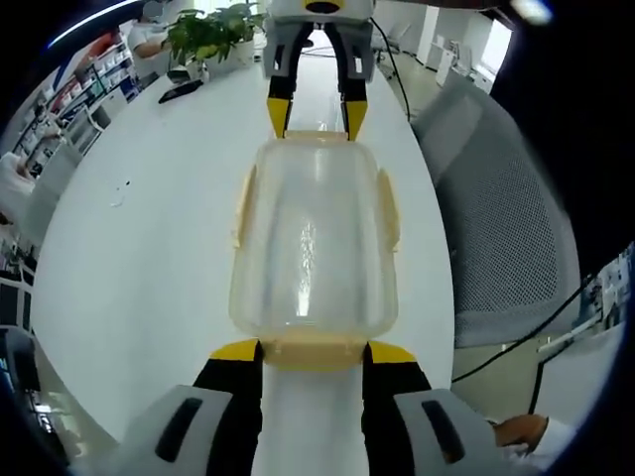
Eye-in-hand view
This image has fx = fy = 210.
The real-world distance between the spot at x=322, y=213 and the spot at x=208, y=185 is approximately 20.7 centimeters.
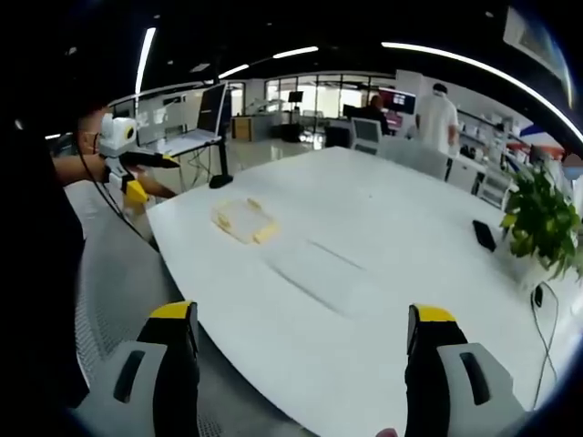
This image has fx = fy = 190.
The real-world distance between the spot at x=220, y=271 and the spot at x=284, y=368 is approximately 21.0 centimeters.
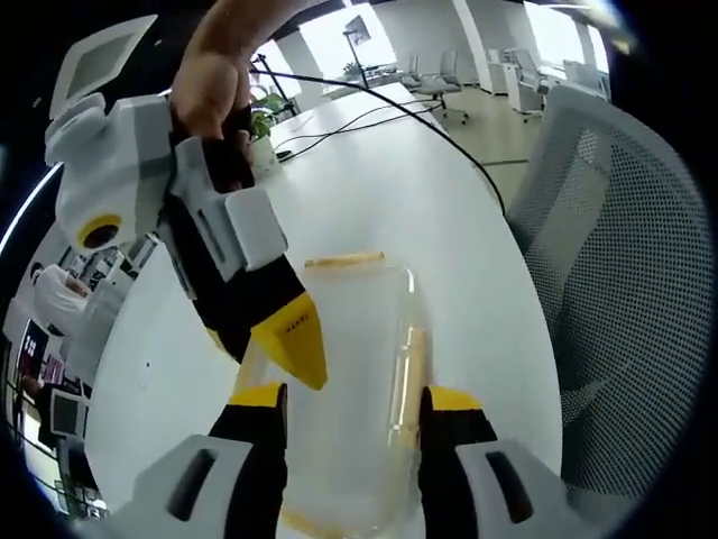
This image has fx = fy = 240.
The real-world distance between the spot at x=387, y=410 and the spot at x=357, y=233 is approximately 21.6 centimeters.
